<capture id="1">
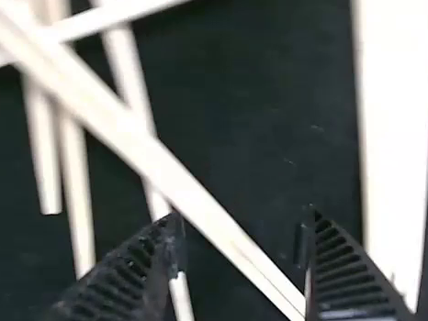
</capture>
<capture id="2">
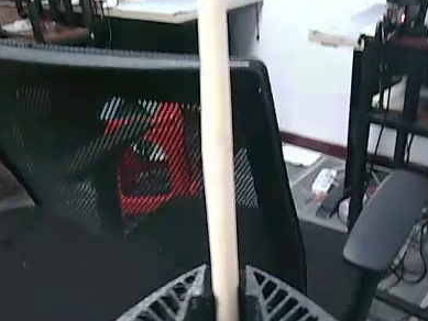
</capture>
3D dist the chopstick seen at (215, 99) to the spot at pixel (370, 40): 110.2 cm
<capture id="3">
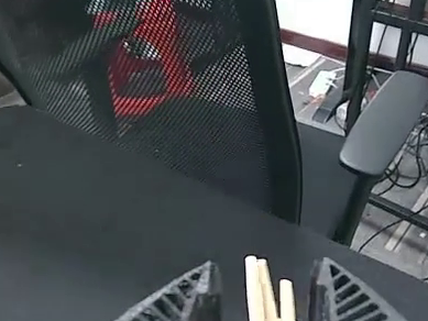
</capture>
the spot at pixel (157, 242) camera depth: 44.7 cm
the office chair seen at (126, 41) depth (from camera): 44.4 cm
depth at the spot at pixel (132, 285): 41.4 cm
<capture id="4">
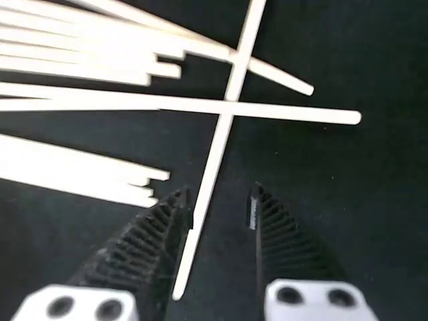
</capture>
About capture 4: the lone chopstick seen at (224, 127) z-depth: 15.3 cm
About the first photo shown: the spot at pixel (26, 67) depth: 13.5 cm
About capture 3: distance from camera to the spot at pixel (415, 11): 110.4 cm
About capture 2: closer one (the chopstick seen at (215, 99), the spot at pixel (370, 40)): The chopstick seen at (215, 99)
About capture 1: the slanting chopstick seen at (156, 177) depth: 14.9 cm
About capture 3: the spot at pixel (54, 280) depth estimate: 42.5 cm
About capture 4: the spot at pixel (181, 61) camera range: 14.7 cm
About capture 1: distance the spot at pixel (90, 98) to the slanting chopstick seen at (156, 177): 3.5 cm
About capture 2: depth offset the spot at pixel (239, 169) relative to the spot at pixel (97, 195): -13.5 cm
